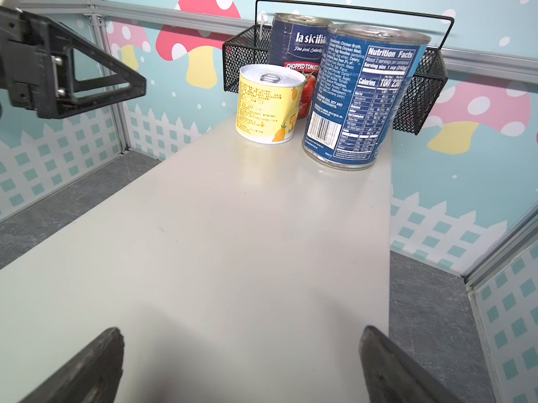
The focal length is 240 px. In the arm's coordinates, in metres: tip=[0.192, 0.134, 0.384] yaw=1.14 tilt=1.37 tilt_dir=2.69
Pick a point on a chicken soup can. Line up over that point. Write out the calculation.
Chicken soup can: pixel (370, 57)
Where the gripper would land: (233, 374)
Gap right in the picture ≈ 0.101 m
Gap up in the picture ≈ 0.178 m
Picture right, in the arm's axes = (cos(yaw), sin(yaw)) = (cos(1.14), sin(1.14)) = (0.418, 0.909)
Picture up, in the arm's axes = (-sin(yaw), cos(yaw)) = (-0.909, 0.418)
Move = gap right × picture right + gap up × picture up = 0.101 × (0.418, 0.909) + 0.178 × (-0.909, 0.418) = (-0.120, 0.166) m
Target = tip + move = (0.192, 0.134) + (-0.120, 0.166) = (0.072, 0.300) m
Length of the move = √((-0.120)² + 0.166²) = 0.205 m
Lined up already (within 0.02 m)? 0.205 ≥ 0.02, so no
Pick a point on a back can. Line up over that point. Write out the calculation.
Back can: pixel (298, 33)
Where the gripper would land: (233, 374)
Gap right in the picture ≈ 0.065 m
Gap up in the picture ≈ 0.299 m
Picture right, in the arm's axes = (cos(yaw), sin(yaw)) = (cos(1.14), sin(1.14)) = (0.418, 0.909)
Picture up, in the arm's axes = (-sin(yaw), cos(yaw)) = (-0.909, 0.418)
Move = gap right × picture right + gap up × picture up = 0.065 × (0.418, 0.909) + 0.299 × (-0.909, 0.418) = (-0.245, 0.184) m
Target = tip + move = (0.192, 0.134) + (-0.245, 0.184) = (-0.053, 0.318) m
Length of the move = √((-0.245)² + 0.184²) = 0.306 m
Lined up already (within 0.02 m)? 0.306 ≥ 0.02, so no
